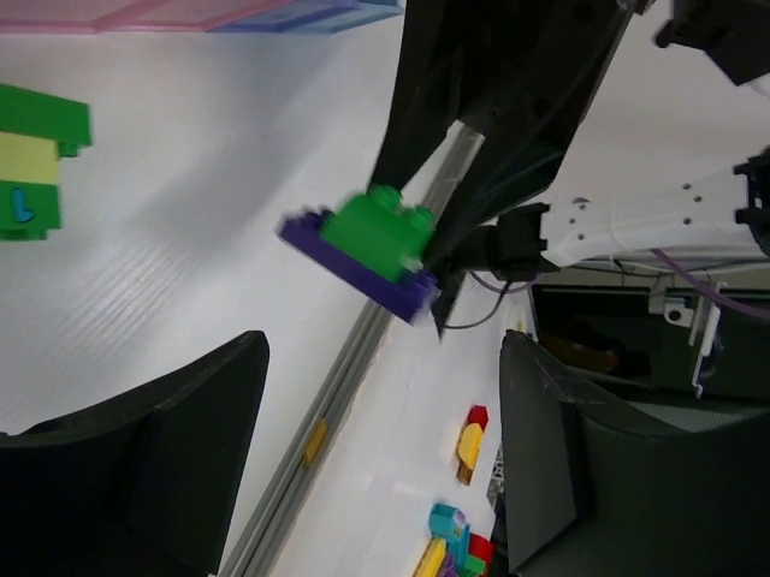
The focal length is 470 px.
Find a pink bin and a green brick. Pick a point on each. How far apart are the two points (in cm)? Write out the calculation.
Pink bin: pixel (76, 17), depth ≈ 21.7 cm
Green brick: pixel (41, 197), depth ≈ 19.6 cm
Difference in the image plane ≈ 8.8 cm
Depth difference = 21.7 - 19.6 = 2.1 cm
Straight-line distance = √(difference in the image plane² + depth difference²) = √(8.8² + 2.1²) = 9.0 cm
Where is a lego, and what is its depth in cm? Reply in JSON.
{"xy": [404, 297], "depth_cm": 17.3}
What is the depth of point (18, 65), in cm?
21.5
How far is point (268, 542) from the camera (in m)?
0.366
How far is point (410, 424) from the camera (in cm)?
57.3
